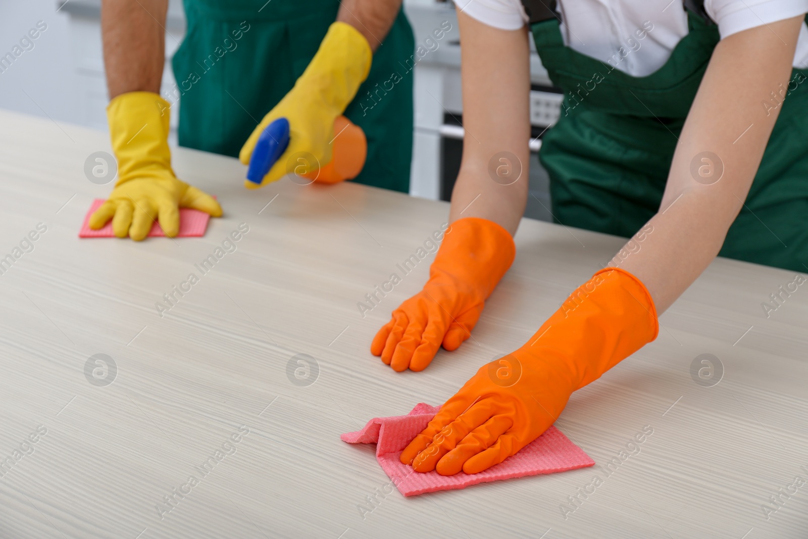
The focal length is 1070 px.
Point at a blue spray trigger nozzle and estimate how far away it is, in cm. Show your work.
Position in the image: (268, 149)
Edges: (250, 181), (285, 118)
Apparent span = √((285 − 250)² + (181 − 118)²) = 72 px
Physical span ≈ 8.2 cm
Distance from the camera = focal length × physical span / apparent span = 1070 × 8.2 / 72 = 121.9 cm
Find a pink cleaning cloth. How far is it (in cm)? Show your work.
Position in the image: (510, 468)
Edges: (340, 436), (592, 463)
Apparent span = √((592 − 340)² + (463 − 436)²) = 253 px
Physical span ≈ 19.4 cm
Distance from the camera = focal length × physical span / apparent span = 1070 × 19.4 / 253 = 82.0 cm
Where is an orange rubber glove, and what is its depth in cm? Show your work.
Position in the image: (537, 377)
Edges: (418, 471), (646, 289)
Apparent span = √((646 − 418)² + (471 − 289)²) = 292 px
Physical span ≈ 23.8 cm
Distance from the camera = focal length × physical span / apparent span = 1070 × 23.8 / 292 = 87.2 cm
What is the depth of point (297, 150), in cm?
125.6
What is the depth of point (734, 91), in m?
0.93
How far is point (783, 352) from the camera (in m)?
0.96
